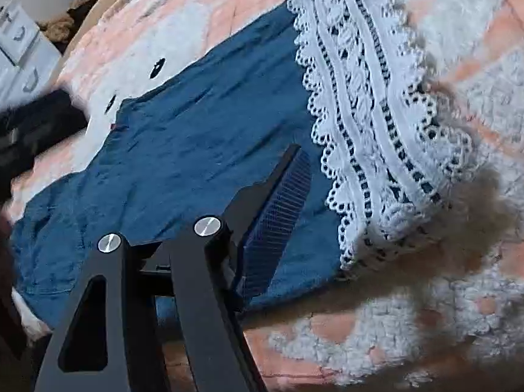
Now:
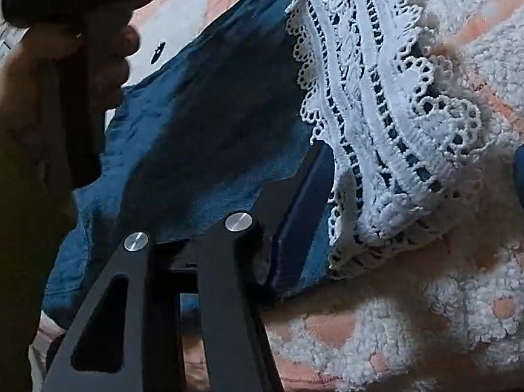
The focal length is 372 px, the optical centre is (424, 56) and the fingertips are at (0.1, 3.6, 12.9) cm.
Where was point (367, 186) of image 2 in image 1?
[376, 198]
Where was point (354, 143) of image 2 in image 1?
[363, 163]
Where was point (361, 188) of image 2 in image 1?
[369, 200]
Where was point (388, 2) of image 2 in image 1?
[394, 43]
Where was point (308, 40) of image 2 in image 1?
[317, 71]
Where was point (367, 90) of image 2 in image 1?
[378, 119]
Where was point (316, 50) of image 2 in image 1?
[325, 80]
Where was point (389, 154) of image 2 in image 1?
[399, 172]
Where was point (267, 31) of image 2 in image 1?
[276, 59]
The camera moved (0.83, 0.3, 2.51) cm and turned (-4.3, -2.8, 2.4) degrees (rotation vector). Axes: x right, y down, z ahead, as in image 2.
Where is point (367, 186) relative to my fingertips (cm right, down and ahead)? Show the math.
In image 1: (376, 198)
Lens distortion: small
Without the rotation = (376, 198) rotated by (4.3, 2.8, -2.4) degrees = (401, 168)
Disparity in x = 401 - 367 = 34 px
Pixels from centre = 401 - 424 = -23 px
Depth = (focal length * move right - pixels from centre * move ahead) / disparity = (372 * 0.83 - (-23) * 2.51) / 34 = (308.76 - (-57.73)) / 34 = 366.49 / 34 = 10.8 cm
Right of the camera ~ -1.7 cm
Down from the camera ~ 4.0 cm
From the fingertips = (right, down, depth) - fingertips = (-1.7, 4.0, 10.8) - (0.1, 3.6, 12.9) = (-1.8, 0.4, -2.1) cm
Is that point where the fingertips would close? yes
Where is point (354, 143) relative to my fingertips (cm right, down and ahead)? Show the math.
In image 1: (363, 163)
Lens distortion: small
Without the rotation = (363, 163) rotated by (4.3, 2.8, -2.4) degrees = (386, 135)
Disparity in x = 386 - 354 = 32 px
Pixels from centre = 386 - 424 = -38 px
Depth = (focal length * move right - pixels from centre * move ahead) / disparity = (372 * 0.83 - (-38) * 2.51) / 32 = (308.76 - (-95.38)) / 32 = 404.14 / 32 = 12.6 cm
Right of the camera = (x - centre x) * depth / focal length = (354 - 424) * 12.6 / 372 = -2.4 cm
Down from the camera = (y - centre y) * depth / focal length = (143 - 56) * 12.6 / 372 = 2.9 cm
From the fingertips = (right, down, depth) - fingertips = (-2.4, 2.9, 12.6) - (0.1, 3.6, 12.9) = (-2.5, -0.7, -0.3) cm
Is that point where the fingertips would close? maybe
